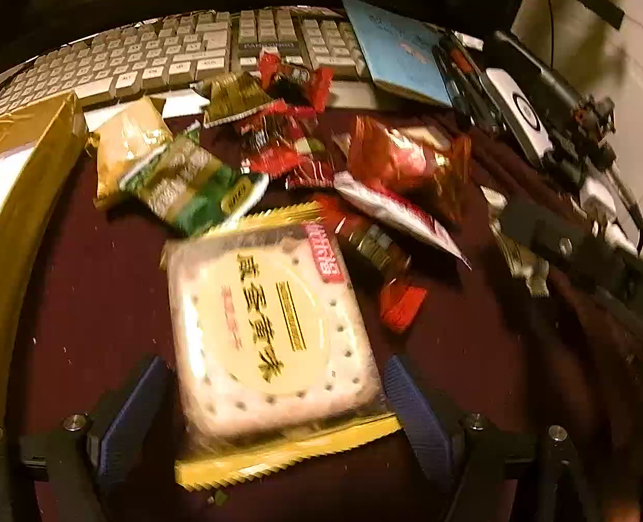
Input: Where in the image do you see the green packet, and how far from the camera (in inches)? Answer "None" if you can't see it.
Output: (192, 185), 5in
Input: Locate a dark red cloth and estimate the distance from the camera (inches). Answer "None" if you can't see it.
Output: (95, 303), 5in
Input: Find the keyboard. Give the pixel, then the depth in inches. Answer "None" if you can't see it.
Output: (187, 51), 8in
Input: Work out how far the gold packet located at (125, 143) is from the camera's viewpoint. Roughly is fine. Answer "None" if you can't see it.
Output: 6in.
